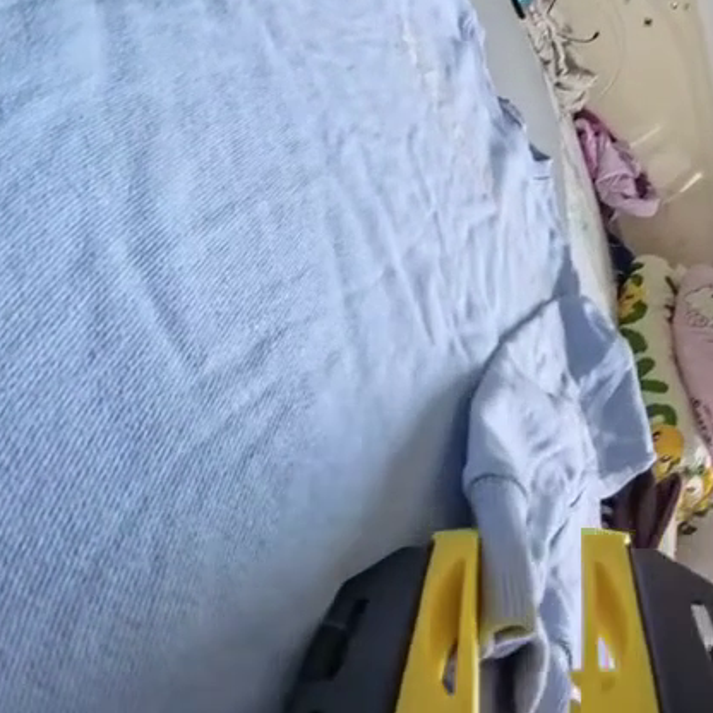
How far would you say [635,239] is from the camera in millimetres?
2174

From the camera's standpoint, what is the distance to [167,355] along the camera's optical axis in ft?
0.361

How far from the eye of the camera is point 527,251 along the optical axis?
0.451m

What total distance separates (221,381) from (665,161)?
98.54 inches

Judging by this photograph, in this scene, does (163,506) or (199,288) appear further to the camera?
(199,288)

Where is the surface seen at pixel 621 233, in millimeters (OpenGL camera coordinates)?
(1219, 678, -2143)

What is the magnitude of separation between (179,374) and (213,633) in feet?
0.184

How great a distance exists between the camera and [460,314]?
10.21 inches

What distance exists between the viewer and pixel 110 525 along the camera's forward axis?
85mm

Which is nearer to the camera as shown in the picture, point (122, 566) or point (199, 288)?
point (122, 566)

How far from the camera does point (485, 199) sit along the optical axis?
0.372 metres

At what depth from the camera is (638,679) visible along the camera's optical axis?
0.055m

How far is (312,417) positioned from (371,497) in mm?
33

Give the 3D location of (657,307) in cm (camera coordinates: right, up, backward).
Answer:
(107.9, 24.7, -157.9)

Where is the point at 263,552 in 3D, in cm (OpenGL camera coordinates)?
(-2.5, -4.5, -11.1)

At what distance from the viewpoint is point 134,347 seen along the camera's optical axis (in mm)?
104

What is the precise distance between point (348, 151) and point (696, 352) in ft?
5.289

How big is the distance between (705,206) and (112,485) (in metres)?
2.741

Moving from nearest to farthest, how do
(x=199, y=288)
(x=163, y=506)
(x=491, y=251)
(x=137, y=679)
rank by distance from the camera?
(x=137, y=679) → (x=163, y=506) → (x=199, y=288) → (x=491, y=251)

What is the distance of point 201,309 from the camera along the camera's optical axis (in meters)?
0.123

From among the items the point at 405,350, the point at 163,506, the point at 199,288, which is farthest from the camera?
the point at 405,350

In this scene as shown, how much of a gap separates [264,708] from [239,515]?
0.147ft
